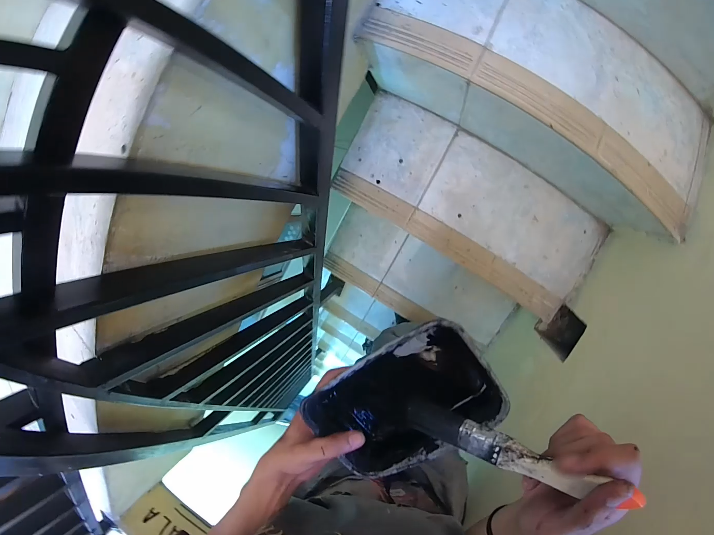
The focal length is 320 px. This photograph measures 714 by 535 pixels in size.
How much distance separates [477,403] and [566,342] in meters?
0.619

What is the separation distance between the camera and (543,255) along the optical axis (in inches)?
23.73

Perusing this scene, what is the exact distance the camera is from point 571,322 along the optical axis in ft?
2.256

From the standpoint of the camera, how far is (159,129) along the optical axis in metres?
0.208

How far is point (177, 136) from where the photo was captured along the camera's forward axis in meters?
0.230

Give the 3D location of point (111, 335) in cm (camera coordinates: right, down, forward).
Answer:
(-27.4, 7.8, 27.2)

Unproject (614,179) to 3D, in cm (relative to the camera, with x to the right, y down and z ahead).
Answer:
(37.5, -12.5, 33.2)

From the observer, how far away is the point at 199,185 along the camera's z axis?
0.769ft

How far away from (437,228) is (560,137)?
35.3 cm

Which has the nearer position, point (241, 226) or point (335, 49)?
point (335, 49)

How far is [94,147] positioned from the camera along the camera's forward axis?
198mm

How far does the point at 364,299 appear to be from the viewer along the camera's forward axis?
132.9 cm

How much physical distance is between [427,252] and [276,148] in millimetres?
651

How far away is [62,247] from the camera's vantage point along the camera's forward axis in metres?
0.237

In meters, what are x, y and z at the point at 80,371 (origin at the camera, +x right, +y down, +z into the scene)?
(-0.260, 0.100, 0.203)

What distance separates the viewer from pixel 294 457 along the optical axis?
27.2cm

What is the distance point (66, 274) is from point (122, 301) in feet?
0.393

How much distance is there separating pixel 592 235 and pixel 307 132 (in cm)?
62.8

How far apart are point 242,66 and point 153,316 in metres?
0.308
